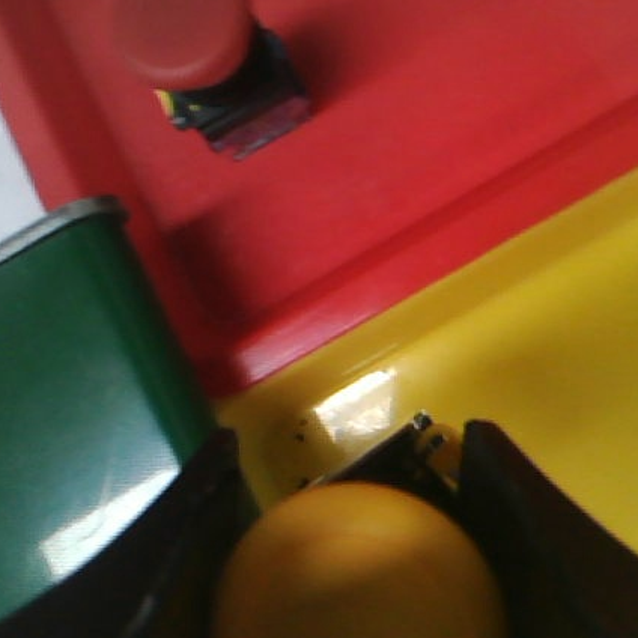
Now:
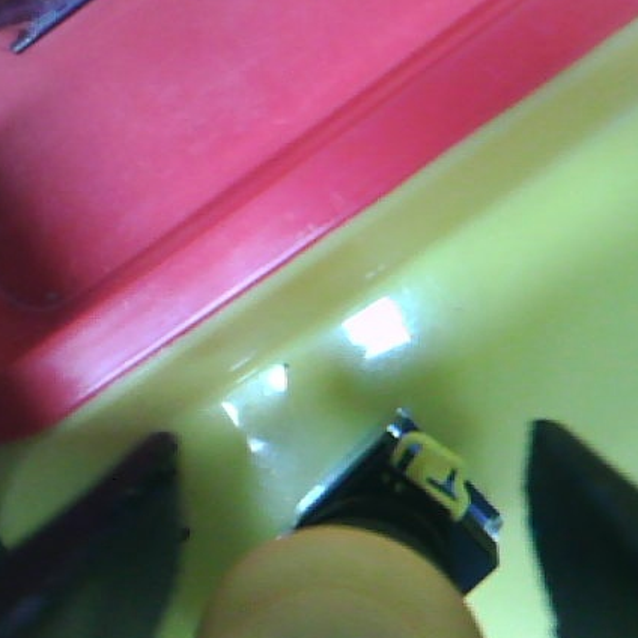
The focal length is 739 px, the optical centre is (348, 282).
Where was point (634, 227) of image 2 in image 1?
[624, 302]
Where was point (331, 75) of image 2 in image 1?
[434, 190]
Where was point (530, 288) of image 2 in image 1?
[554, 336]
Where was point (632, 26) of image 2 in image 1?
[623, 180]
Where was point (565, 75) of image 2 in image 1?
[582, 204]
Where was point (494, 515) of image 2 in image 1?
moved
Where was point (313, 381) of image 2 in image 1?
[405, 386]
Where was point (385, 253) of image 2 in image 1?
[463, 303]
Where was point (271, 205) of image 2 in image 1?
[400, 265]
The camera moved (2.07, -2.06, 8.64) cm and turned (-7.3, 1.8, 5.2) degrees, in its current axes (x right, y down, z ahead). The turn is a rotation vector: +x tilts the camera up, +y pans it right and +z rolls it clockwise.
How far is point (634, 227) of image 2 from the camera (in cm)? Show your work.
In image 1: (624, 302)
Lens distortion: small
With the camera's turn undone = (624, 302) rotated by (7.3, -1.8, -5.2) degrees = (596, 184)
Shift in y = 184 - 227 = -43 px
Pixels from centre = 184 - 282 = -98 px
Depth = (focal length · move down - pixels from centre · move ahead) / shift = (739 · (-2.06) - (-98) · 8.64) / (-43) = (-1522.34 - (-846.72)) / (-43) = -675.62 / (-43) = 15.7 cm
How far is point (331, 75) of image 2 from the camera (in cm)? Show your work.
In image 1: (434, 190)
Lens distortion: small
With the camera's turn undone = (434, 190) rotated by (7.3, -1.8, -5.2) degrees = (399, 86)
Shift in x = 399 - 331 = 68 px
Pixels from centre = 399 - 348 = 51 px
Depth = (focal length · move right - pixels from centre · move ahead) / shift = (739 · 2.07 - 51 · 8.64) / 68 = (1529.73 - 440.64) / 68 = 1089.09 / 68 = 16.0 cm
